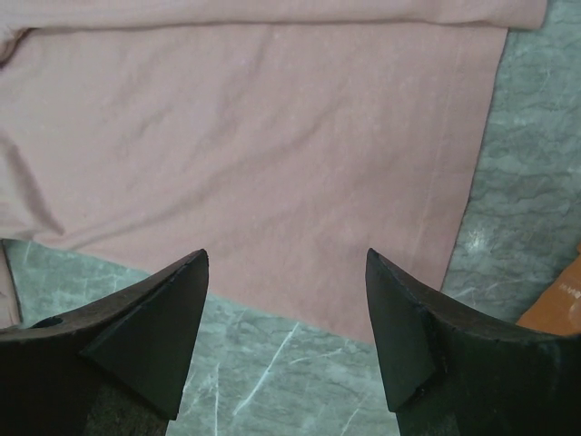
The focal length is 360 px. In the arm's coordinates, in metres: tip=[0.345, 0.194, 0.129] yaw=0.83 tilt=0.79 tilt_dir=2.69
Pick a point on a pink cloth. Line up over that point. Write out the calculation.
Pink cloth: at (289, 140)
Spot straight below the gripper: (336, 222)
Gap right in the image ~ -0.035 m
Gap up in the image ~ 0.059 m
Image right, in the arm's axes = (cos(yaw), sin(yaw)) = (cos(0.83), sin(0.83)) = (0.675, 0.738)
Image up, in the arm's axes = (-sin(yaw), cos(yaw)) = (-0.738, 0.675)
Move = gap right * image right + gap up * image up = -0.035 * (0.675, 0.738) + 0.059 * (-0.738, 0.675) = (-0.067, 0.014) m
Goal = tip + move = (0.345, 0.194) + (-0.067, 0.014) = (0.278, 0.208) m
Distance to move = sqrt((-0.067)**2 + 0.014**2) = 0.068 m
Lined up to begin with (within 0.02 m)? 0.068 >= 0.02, so no
